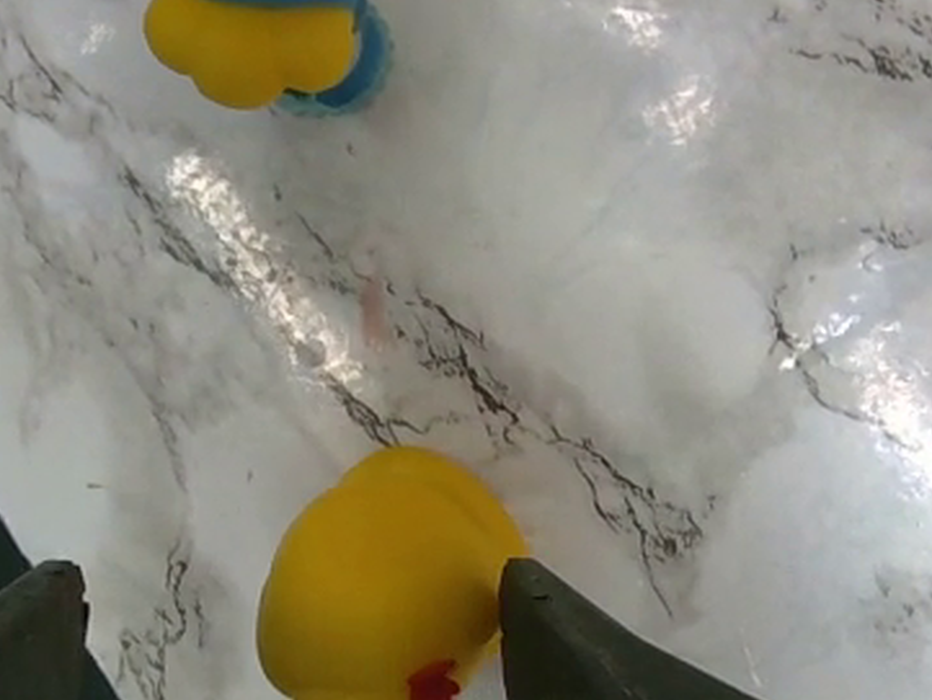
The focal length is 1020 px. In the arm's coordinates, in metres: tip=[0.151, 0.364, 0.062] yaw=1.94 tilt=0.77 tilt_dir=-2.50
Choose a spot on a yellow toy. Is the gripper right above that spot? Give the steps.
Yellow toy: at (378, 603)
Spot straight below the gripper: (288, 586)
Error right in the picture ≈ 0.015 m
Error up in the picture ≈ -0.001 m
Picture right, in the arm's axes = (cos(yaw), sin(yaw)) = (cos(1.94), sin(1.94)) = (-0.361, 0.933)
Picture up, in the arm's axes = (-sin(yaw), cos(yaw)) = (-0.933, -0.361)
Move = error right × picture right + error up × picture up = 0.015 × (-0.361, 0.933) + (-0.001) × (-0.933, -0.361) = (-0.004, 0.014) m
Goal = tip + move = (0.151, 0.364) + (-0.004, 0.014) = (0.147, 0.378) m
Distance to move = √((-0.004)² + 0.014²) = 0.015 m
Lined up (within 0.02 m)? 0.015 < 0.02, so yes
